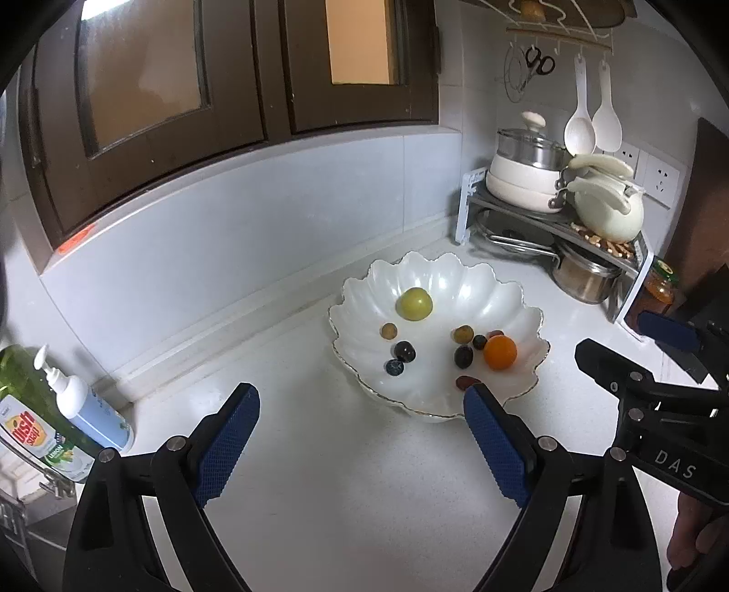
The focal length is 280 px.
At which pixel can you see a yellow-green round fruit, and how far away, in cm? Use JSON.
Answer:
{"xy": [413, 303], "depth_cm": 38.3}

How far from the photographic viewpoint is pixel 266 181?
0.322 m

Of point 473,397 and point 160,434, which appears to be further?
point 160,434

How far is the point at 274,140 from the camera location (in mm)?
353

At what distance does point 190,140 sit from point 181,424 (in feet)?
1.260

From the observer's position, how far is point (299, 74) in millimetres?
306

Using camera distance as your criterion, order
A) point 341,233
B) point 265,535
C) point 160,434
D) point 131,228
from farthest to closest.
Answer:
point 341,233 → point 160,434 → point 131,228 → point 265,535

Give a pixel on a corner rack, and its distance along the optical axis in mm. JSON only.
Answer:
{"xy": [546, 223], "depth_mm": 406}

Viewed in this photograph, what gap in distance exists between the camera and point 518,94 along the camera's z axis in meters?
0.386

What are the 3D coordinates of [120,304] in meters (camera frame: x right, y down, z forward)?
(-0.312, -0.005, 0.264)

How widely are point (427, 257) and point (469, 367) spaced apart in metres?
0.280

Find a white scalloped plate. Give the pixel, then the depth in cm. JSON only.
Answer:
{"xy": [460, 283], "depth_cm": 42.6}

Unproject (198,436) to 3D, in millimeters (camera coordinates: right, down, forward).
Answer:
(-52, 41, 72)

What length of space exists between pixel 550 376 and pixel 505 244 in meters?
0.257

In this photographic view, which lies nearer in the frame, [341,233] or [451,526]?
[451,526]

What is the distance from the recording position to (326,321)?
1.428 ft

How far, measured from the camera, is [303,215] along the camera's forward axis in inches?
15.22

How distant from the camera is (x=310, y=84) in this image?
32.7 cm

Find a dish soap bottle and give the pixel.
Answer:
(32, 423)

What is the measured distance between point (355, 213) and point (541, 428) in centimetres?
42.1

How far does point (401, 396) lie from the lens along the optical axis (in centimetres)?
31.3

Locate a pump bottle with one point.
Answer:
(86, 410)
